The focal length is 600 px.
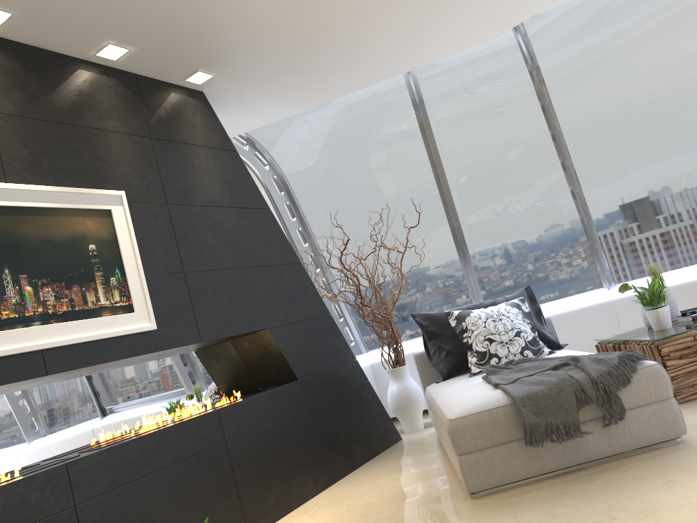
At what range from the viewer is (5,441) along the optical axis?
9.48ft

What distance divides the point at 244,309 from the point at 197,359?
1.52ft

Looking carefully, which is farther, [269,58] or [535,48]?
[535,48]

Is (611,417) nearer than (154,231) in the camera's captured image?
Yes

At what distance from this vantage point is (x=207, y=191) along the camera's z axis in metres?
4.02

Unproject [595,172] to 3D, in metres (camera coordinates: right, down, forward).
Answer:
(2.38, -0.86, 5.81)

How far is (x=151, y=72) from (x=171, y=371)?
1901 mm

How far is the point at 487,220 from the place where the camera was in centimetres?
618

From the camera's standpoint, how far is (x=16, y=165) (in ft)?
9.67

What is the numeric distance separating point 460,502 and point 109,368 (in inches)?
81.6

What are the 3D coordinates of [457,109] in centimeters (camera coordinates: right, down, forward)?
(108, -150, 595)

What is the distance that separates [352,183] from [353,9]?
2.64m

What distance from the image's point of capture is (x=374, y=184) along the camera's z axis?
6259 mm

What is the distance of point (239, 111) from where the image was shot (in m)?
4.80

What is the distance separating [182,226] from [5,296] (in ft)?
3.98

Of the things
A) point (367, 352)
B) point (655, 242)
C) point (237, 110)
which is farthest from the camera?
point (367, 352)

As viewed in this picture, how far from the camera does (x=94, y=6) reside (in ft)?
10.0

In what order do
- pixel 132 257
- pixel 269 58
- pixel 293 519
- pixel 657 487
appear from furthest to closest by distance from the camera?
pixel 269 58, pixel 293 519, pixel 132 257, pixel 657 487

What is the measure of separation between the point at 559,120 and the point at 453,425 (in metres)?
3.81

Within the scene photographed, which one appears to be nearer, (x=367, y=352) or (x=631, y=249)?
(x=631, y=249)

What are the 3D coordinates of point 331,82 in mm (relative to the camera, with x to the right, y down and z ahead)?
(-131, -1407, 4735)

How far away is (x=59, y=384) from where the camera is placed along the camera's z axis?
319 centimetres

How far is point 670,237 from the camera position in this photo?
5630mm
